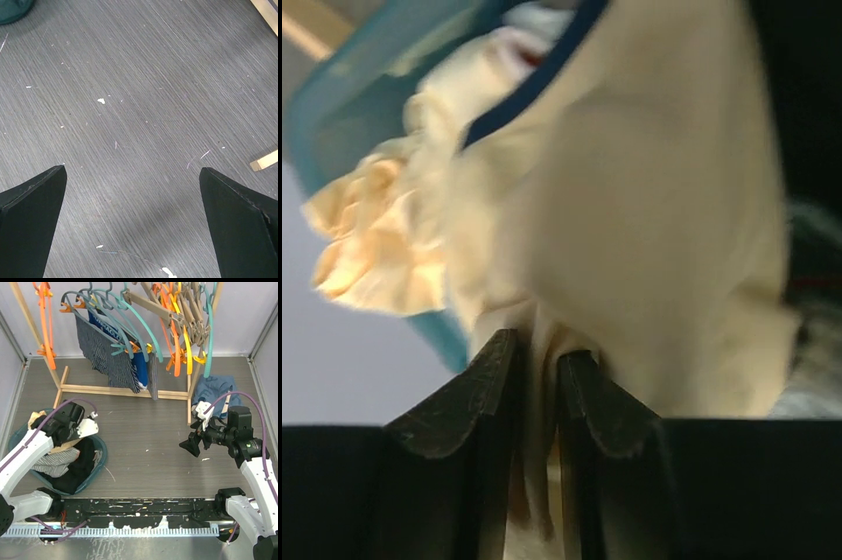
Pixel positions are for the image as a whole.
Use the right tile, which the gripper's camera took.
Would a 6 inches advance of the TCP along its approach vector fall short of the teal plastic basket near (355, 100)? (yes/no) No
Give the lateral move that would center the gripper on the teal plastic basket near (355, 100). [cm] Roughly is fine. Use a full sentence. Relative to the jaws, the side-to-side position of the teal plastic basket near (355, 100) is 7 centimetres to the left.
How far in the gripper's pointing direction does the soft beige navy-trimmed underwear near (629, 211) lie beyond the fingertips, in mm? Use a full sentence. Ignoring sideways offset, the soft beige navy-trimmed underwear near (629, 211) is ahead of the fingertips along the approach axis by 12 millimetres.
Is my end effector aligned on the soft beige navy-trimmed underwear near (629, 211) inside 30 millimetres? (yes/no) No
